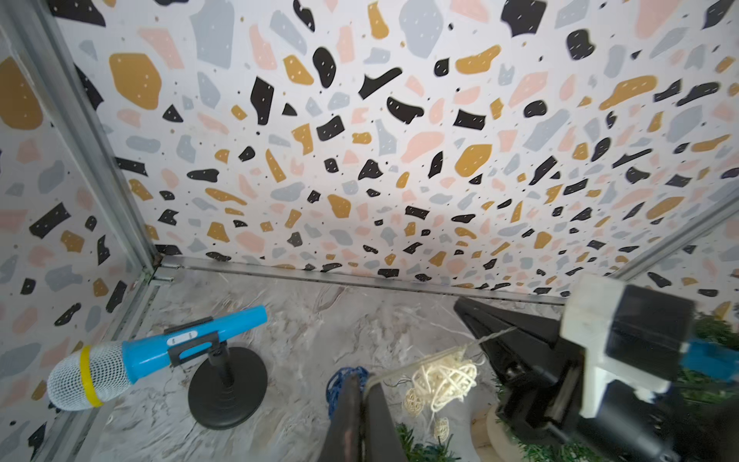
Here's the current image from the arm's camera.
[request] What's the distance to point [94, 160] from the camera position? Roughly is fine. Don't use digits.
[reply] three hundred sixty-eight millimetres
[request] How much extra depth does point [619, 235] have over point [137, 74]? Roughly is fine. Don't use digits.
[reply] three hundred nineteen millimetres
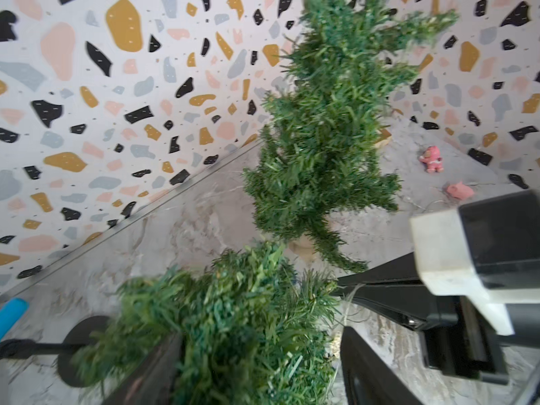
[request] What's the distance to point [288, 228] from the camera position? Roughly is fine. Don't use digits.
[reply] three hundred eighteen millimetres
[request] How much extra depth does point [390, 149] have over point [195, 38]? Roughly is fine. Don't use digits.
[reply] two hundred one millimetres
